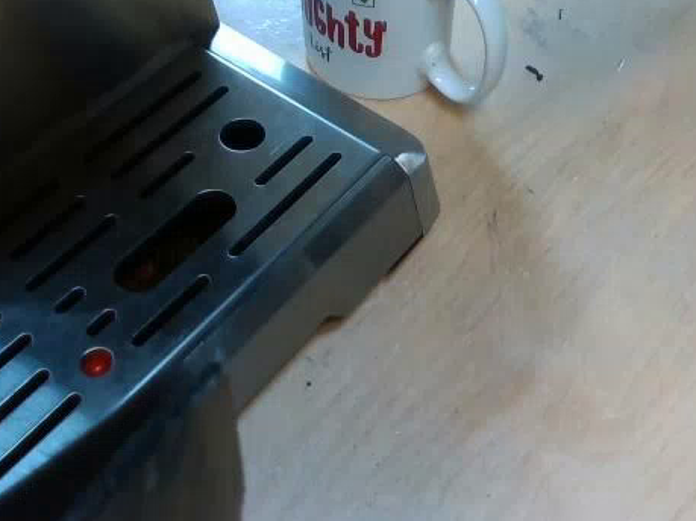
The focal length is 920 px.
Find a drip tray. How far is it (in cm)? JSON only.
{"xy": [229, 208], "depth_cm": 37.4}
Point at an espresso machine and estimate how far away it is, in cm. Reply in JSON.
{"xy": [199, 205], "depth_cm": 37.1}
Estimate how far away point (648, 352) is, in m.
0.42
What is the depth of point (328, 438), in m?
0.37
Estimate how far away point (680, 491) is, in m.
0.38
